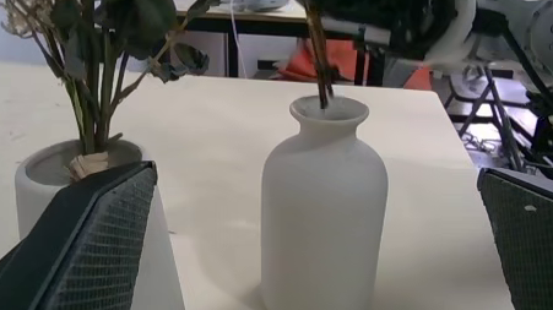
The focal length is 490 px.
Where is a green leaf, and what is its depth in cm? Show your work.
Position in the image: (191, 56)
Edge pixels: (177, 43), (205, 70)
Size in the image = √((205 − 177)² + (70 − 43)²) = 39 px
Physical size ≈ 1.6 cm
Distance from the camera = focal length × physical size / size in the image = 490 × 1.6 / 39 = 20.1 cm
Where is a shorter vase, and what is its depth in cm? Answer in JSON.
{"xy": [325, 184], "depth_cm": 25.1}
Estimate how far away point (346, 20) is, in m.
0.271
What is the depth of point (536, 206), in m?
0.082
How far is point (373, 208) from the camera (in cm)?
26.4
